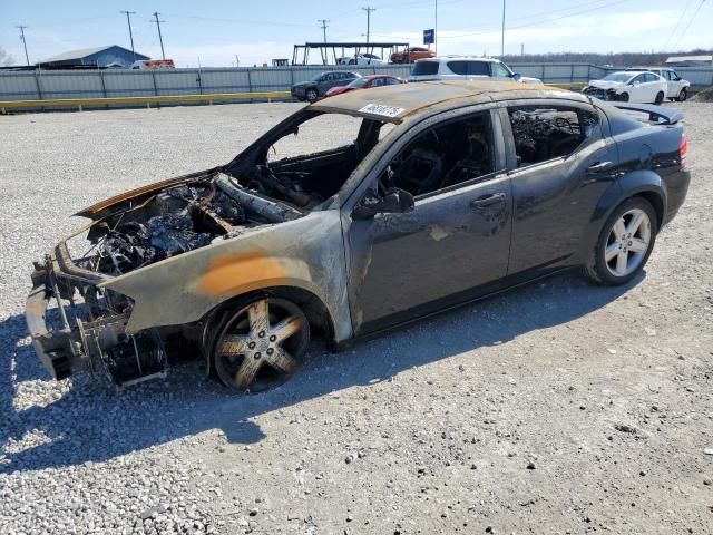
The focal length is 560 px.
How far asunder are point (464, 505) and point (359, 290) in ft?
4.80

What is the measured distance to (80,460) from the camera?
2.98m

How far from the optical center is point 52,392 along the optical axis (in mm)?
3553

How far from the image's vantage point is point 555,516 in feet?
8.48

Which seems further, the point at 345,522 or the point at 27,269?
the point at 27,269

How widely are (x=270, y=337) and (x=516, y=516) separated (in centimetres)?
171

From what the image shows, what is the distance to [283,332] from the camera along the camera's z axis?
3521 millimetres

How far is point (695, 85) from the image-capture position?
30594 millimetres

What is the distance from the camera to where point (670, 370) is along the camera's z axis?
370cm

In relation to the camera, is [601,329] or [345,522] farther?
[601,329]

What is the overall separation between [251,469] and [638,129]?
405 centimetres

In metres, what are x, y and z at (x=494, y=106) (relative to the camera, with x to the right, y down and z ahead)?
(0.98, -1.15, 4.03)

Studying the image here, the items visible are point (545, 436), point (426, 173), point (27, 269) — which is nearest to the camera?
point (545, 436)

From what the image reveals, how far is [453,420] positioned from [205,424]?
4.73 ft

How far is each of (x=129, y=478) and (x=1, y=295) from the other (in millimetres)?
3064

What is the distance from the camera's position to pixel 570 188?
14.0 feet

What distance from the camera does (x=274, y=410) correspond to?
340 centimetres

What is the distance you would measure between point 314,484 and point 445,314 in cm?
185

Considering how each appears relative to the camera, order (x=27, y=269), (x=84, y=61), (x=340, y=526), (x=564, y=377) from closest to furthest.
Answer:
(x=340, y=526) < (x=564, y=377) < (x=27, y=269) < (x=84, y=61)

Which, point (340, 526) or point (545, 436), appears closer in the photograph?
point (340, 526)

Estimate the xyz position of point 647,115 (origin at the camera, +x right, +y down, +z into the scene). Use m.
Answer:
(2.75, -1.43, 5.31)

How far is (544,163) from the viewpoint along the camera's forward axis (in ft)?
13.8

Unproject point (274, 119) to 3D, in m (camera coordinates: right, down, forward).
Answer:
(-2.88, -5.20, 19.84)
